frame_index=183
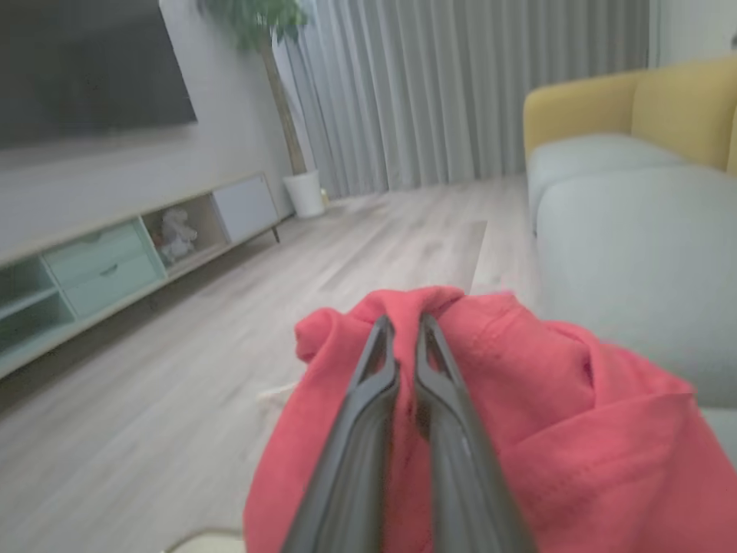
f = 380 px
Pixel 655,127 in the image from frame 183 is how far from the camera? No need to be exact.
1740 millimeters
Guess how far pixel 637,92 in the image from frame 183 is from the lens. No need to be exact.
2014 millimeters
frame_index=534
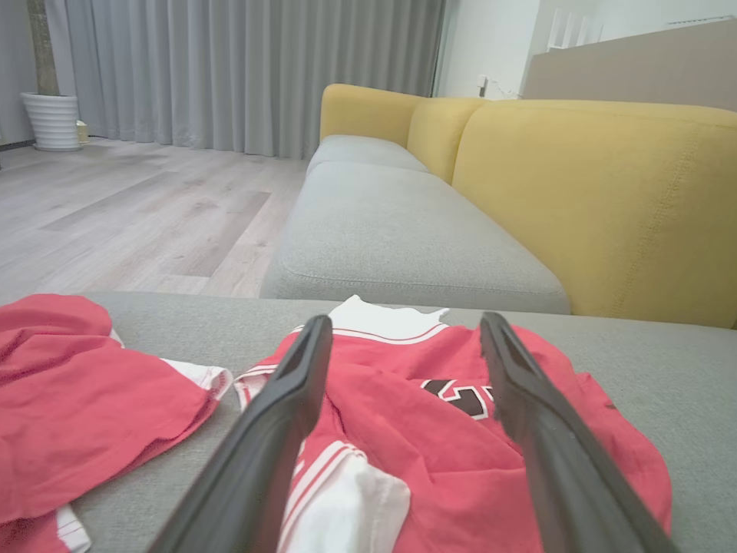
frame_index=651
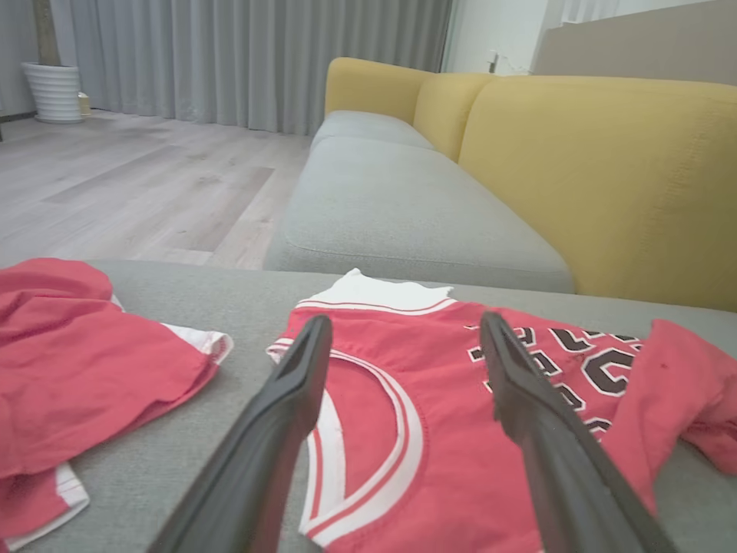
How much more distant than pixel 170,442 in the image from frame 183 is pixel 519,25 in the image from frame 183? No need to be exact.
1910 millimeters
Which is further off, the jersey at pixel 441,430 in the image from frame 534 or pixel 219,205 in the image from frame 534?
Pixel 219,205 in the image from frame 534
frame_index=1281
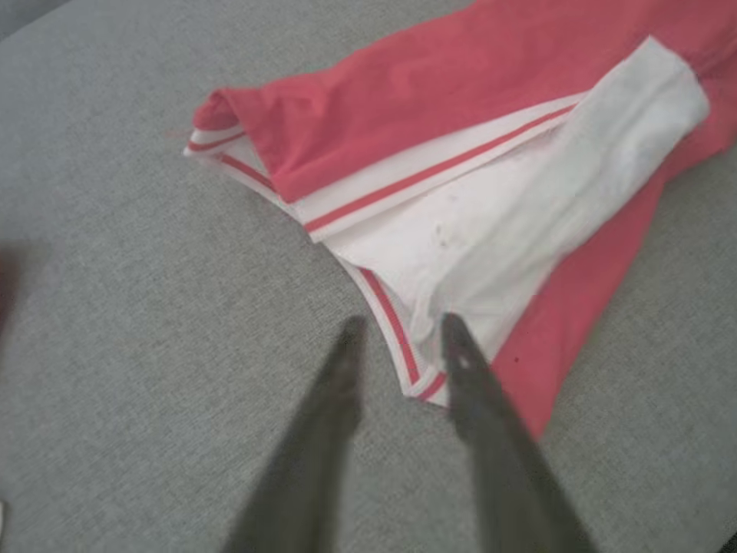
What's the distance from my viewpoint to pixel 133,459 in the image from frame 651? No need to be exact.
214 millimeters
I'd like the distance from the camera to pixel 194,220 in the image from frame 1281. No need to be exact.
169 millimeters
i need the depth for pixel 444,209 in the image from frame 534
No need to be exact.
960 millimeters
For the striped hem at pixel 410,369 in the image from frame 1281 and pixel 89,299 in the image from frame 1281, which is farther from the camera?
Pixel 89,299 in the image from frame 1281
